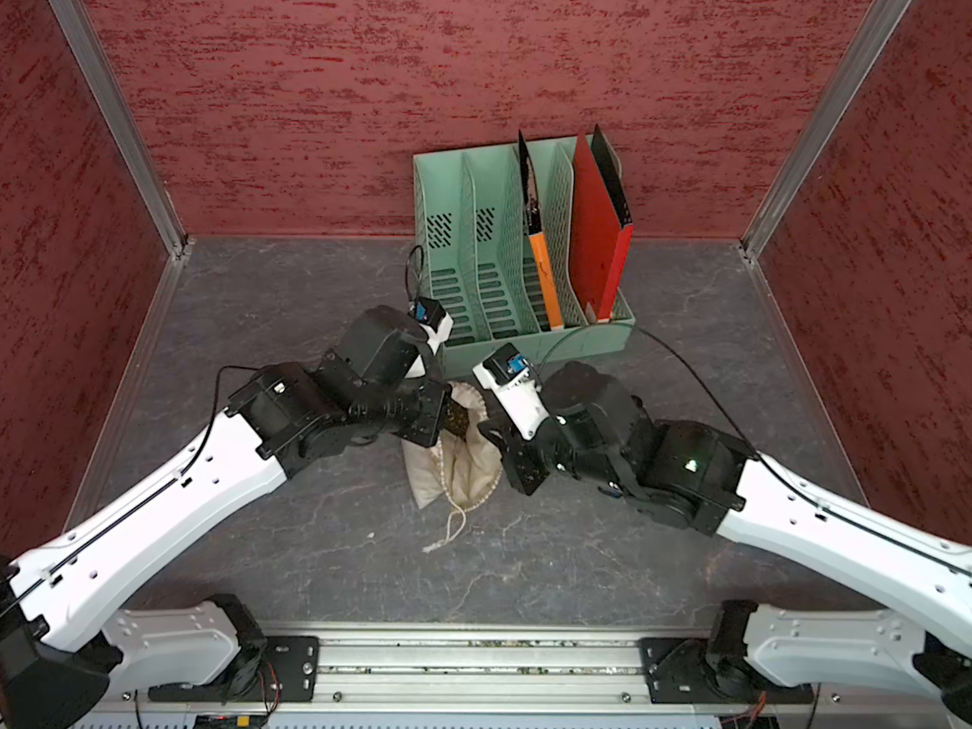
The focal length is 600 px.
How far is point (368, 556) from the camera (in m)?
0.847
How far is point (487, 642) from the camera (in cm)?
78.5
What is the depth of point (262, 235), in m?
1.264
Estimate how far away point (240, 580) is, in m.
0.829
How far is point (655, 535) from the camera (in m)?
0.872
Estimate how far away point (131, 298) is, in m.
1.108
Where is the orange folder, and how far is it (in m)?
(527, 170), 0.907 m
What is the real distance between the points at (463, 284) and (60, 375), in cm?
67.3
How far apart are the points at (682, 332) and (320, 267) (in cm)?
69.2
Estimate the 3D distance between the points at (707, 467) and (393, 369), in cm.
27.1
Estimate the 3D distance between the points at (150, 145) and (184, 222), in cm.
19.1
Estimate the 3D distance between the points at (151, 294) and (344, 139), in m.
0.504
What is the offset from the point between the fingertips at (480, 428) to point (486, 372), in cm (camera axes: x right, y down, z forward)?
-0.1, -7.7, -9.3
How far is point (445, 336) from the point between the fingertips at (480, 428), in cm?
13.1
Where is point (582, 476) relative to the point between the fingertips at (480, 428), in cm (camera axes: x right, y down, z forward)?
8.6, 1.5, -13.9
